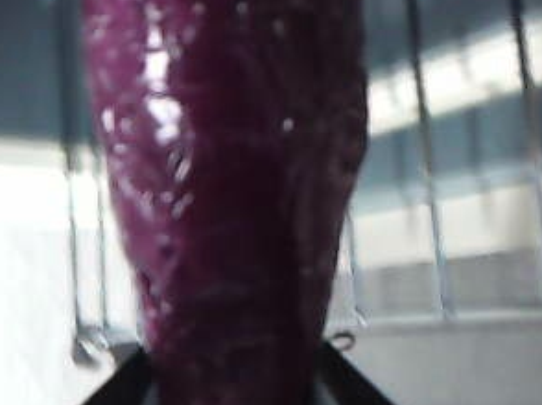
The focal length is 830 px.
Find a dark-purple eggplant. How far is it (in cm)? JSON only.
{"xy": [216, 133], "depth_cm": 9.4}
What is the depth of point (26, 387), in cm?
50.0
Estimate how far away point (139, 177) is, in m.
0.099
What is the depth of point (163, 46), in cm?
9.0
